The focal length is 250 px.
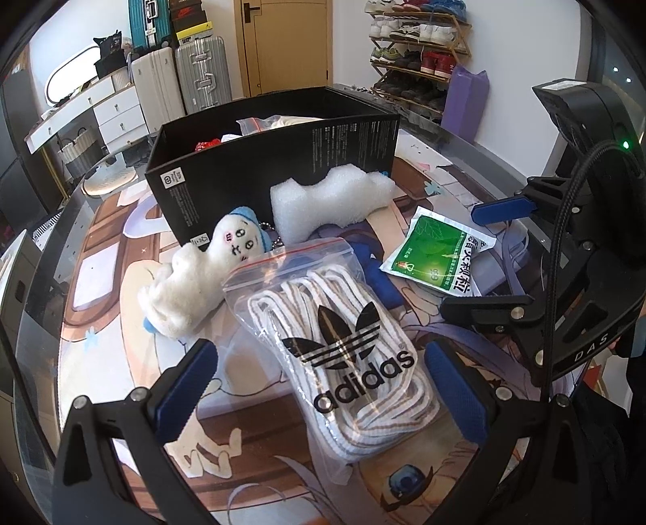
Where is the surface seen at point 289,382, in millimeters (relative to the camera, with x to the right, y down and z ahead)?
(-16, 56, 113)

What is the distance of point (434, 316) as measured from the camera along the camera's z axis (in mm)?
134

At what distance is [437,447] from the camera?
0.289 ft

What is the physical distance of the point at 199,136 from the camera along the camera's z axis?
7.53 inches

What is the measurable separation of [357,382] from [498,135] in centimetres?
162.8

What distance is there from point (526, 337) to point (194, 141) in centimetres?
28.4

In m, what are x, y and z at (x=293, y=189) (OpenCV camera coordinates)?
(-0.017, -0.048, 0.145)

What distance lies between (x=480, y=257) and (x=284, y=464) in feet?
0.612

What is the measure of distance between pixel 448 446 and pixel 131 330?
198mm

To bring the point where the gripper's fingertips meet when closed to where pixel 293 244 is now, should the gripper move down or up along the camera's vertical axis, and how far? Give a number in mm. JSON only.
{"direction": "up", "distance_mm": 49}

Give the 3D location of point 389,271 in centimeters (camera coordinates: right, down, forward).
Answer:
(4.1, 0.2, 14.8)

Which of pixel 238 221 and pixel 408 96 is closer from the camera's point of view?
pixel 238 221

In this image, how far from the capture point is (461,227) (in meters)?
0.161

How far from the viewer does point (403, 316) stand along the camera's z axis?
0.135 meters

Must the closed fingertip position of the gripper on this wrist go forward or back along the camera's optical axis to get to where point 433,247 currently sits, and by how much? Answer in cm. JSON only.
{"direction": "forward", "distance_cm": 2.1}

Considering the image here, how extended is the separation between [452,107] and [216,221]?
1.434 m

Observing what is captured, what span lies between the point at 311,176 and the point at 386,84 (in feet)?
5.770

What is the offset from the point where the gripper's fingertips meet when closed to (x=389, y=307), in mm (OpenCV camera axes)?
(39, -12, 8)

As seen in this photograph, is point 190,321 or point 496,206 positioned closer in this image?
point 190,321

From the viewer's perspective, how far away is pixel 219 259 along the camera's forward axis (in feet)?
0.420

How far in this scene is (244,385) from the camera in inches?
4.35

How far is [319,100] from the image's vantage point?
8.74 inches

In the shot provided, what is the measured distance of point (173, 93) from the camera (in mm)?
1126

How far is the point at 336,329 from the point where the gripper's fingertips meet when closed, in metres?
0.028

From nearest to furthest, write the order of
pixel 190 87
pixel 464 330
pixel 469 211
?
pixel 464 330 → pixel 469 211 → pixel 190 87

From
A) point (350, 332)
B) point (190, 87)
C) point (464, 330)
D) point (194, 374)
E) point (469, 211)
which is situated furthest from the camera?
point (190, 87)
